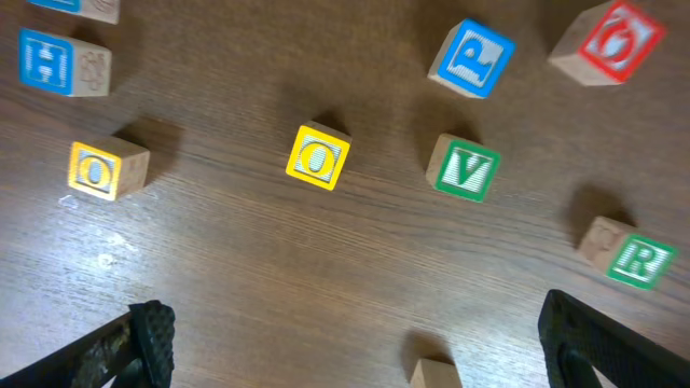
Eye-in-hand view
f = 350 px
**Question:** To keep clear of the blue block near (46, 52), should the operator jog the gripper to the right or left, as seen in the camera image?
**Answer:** right

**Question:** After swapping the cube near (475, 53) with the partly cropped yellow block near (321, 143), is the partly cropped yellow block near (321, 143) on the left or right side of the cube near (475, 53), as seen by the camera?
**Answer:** right

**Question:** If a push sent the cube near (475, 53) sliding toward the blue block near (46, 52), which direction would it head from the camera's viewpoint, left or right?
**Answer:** left

